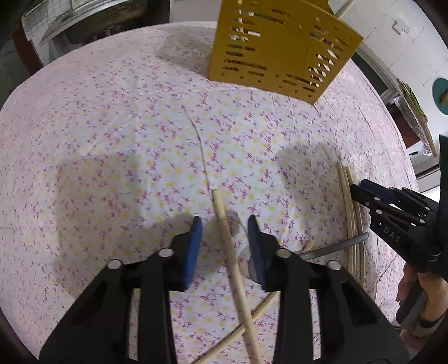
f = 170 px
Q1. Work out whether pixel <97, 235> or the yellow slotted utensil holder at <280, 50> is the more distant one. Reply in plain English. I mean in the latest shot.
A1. The farther one is the yellow slotted utensil holder at <280, 50>.

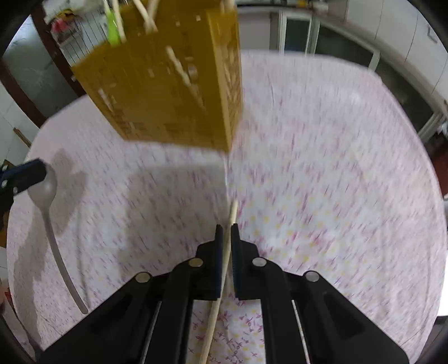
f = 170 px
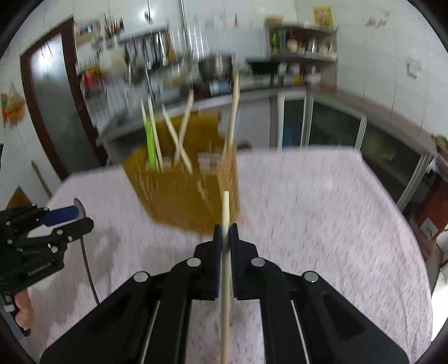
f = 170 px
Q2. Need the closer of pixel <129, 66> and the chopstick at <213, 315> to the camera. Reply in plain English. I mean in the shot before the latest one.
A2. It looks like pixel <129, 66> is nearer.

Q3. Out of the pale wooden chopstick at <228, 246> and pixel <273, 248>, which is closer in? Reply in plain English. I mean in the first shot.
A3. Going with pixel <273, 248>.

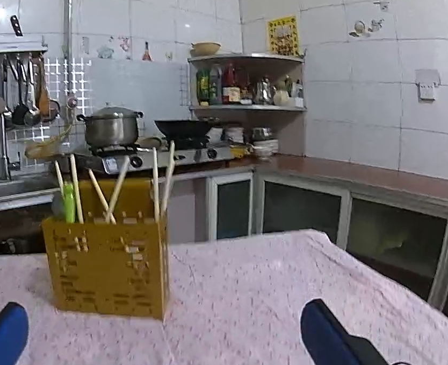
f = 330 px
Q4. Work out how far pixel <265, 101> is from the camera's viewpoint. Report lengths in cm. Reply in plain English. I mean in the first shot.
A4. The camera is 18.8 centimetres from pixel <265, 101>.

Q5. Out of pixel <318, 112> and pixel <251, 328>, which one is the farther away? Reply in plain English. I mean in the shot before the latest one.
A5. Probably pixel <318, 112>.

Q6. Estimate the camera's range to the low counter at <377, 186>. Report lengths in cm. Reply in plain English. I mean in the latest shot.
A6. 127.9 centimetres, roughly.

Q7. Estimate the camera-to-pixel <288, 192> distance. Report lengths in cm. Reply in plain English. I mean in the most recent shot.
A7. 164.4 centimetres.

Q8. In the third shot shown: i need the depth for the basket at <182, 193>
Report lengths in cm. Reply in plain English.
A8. Maybe 21.4 centimetres.

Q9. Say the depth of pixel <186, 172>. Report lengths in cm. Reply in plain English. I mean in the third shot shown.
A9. Close to 18.9 centimetres.

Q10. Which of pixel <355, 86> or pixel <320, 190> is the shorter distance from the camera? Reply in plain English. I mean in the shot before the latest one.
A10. The nearer one is pixel <320, 190>.

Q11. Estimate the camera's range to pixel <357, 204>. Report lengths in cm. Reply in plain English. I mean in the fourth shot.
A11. Somewhere near 137.6 centimetres.

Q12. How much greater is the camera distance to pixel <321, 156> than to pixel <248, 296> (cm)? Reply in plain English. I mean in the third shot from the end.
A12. Estimated 10.0 centimetres.

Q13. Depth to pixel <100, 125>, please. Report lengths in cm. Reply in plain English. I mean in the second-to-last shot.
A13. It's 115.1 centimetres away.

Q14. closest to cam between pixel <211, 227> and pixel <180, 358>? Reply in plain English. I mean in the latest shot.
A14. Pixel <180, 358> is closest.

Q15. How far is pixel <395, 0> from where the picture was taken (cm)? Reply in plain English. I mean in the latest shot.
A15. 152.7 centimetres from the camera.

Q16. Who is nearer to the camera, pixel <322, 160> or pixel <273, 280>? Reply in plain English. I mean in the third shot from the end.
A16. That would be pixel <273, 280>.

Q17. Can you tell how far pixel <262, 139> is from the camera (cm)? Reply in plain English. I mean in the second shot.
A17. I'd estimate 18.7 centimetres.

